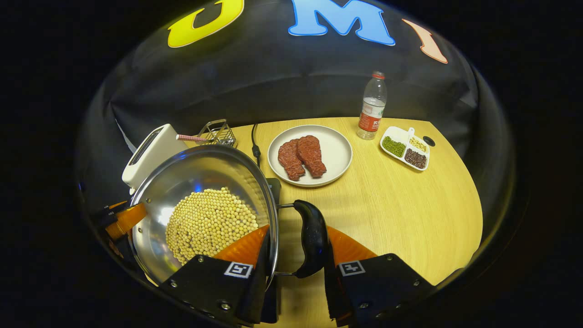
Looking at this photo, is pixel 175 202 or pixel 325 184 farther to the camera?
pixel 325 184

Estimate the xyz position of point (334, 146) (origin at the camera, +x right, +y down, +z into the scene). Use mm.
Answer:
(116, -65, 380)

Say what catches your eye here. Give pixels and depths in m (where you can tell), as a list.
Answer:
- wooden table (401,214): 0.234 m
- pot (200,173): 0.211 m
- water bottle (371,106)

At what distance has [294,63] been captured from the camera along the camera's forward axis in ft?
1.112

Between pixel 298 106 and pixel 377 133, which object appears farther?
pixel 298 106

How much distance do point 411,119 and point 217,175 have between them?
2.372 feet

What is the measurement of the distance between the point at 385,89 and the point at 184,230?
53.9 centimetres

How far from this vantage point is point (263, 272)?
2.68 inches

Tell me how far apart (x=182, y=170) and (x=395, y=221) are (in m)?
0.421

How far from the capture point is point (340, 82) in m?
0.385

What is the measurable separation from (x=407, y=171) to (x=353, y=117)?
306 mm

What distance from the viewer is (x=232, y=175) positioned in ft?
0.650

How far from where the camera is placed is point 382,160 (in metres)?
0.335

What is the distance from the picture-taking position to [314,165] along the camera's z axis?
0.327 m

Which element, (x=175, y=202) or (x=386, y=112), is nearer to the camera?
(x=175, y=202)

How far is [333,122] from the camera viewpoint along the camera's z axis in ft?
1.549

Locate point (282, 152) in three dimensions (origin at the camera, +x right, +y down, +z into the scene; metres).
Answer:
(-0.025, -0.042, 0.364)

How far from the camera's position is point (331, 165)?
13.66 inches
